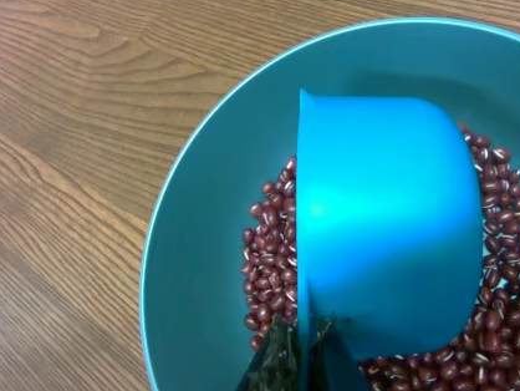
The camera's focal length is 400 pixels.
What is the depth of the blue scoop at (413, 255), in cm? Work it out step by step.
Real size ~ 4.5 cm
Opposite edges: (299, 255), (479, 255)
Size in the image = 479 - 299 = 180 px
Distance = focal length * real size / size in the image = 400 * 4.5 / 180 = 10.0 cm
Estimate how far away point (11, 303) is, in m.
0.296
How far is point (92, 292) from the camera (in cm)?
27.6
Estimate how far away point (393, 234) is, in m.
0.096
